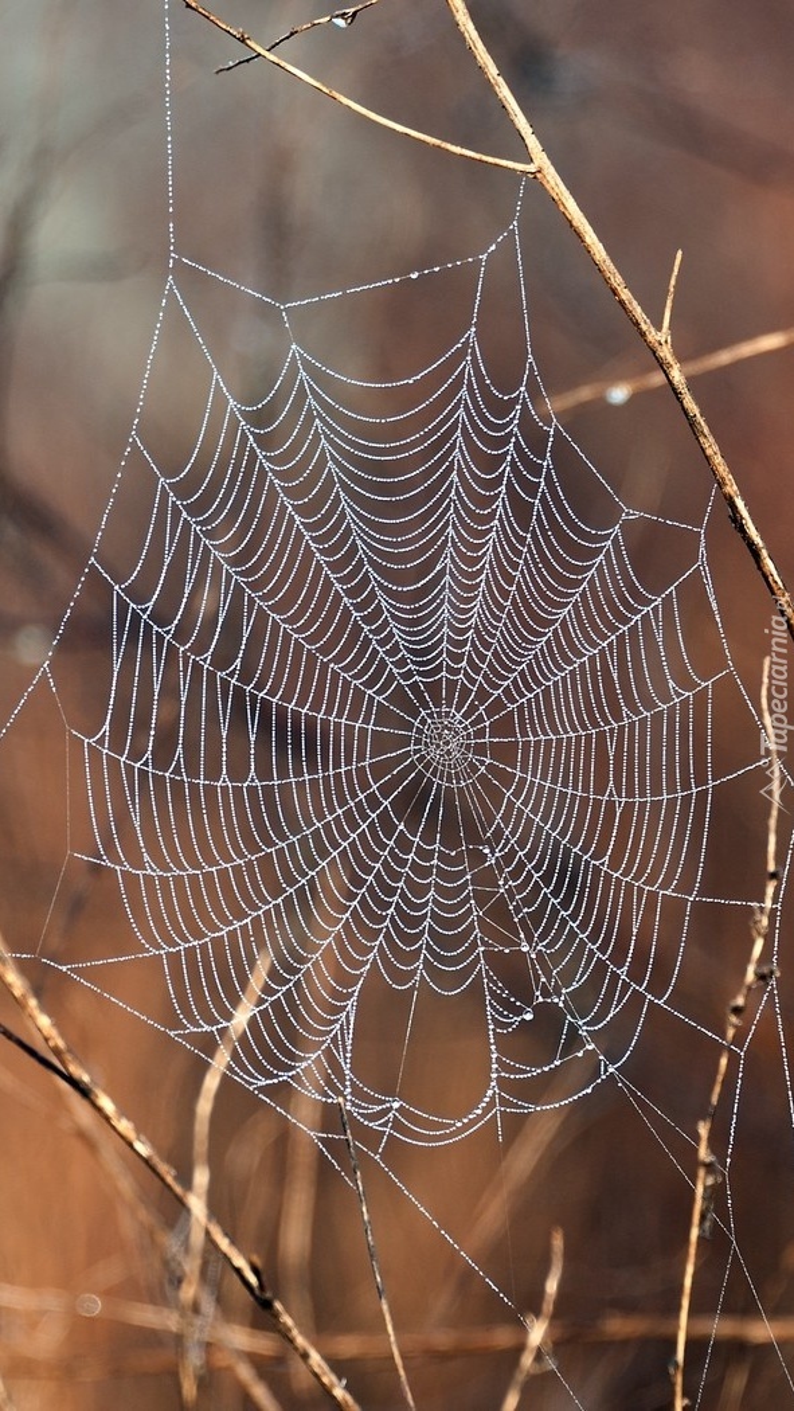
i need the depth for the thin twig at [671, 298]
Use cm. Leave out the unit. 55.0
Let me know the depth of the dry grass stem at [204, 1177]. Use cm. Leave out the unit. 52.7
Estimate the true distance between the dry grass stem at [204, 1177] and the thin twig at [671, 298]. Use cm. Leave out the unit. 28.6
